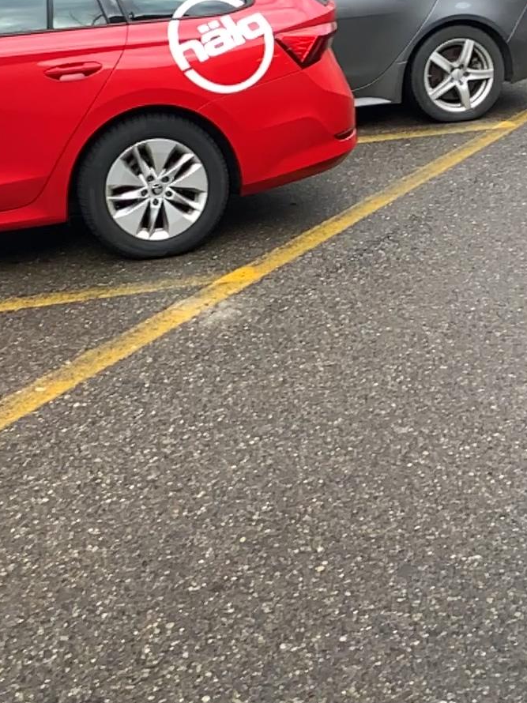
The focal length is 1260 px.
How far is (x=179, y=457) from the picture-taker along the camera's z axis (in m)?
3.59

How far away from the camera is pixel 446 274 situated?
494 centimetres

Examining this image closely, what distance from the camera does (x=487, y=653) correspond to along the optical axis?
8.67 ft

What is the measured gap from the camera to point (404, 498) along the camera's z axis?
10.7ft

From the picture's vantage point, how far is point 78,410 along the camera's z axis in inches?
154

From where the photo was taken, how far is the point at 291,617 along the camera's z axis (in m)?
2.81

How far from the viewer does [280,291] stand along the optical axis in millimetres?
4863

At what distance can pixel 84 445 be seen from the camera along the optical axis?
12.1 feet
